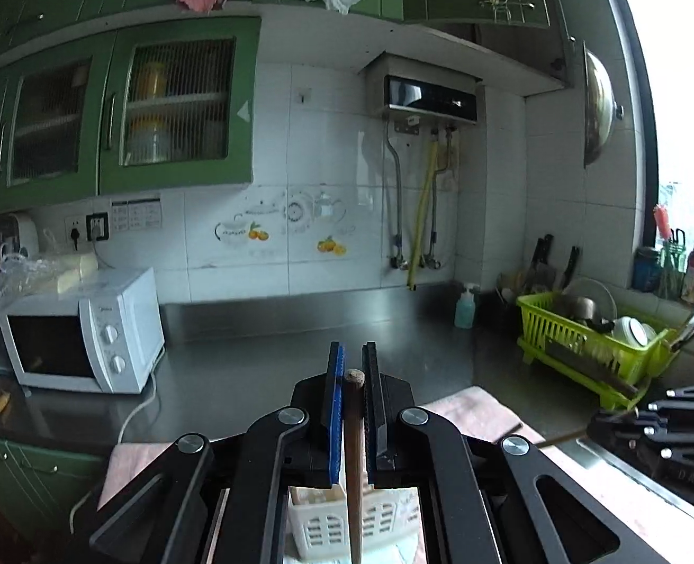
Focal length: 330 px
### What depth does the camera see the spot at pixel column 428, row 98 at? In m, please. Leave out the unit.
0.866

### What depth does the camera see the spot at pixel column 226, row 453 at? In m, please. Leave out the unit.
0.074

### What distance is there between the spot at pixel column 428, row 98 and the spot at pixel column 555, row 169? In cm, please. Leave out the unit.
54.4

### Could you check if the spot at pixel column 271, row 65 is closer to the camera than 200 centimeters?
Yes

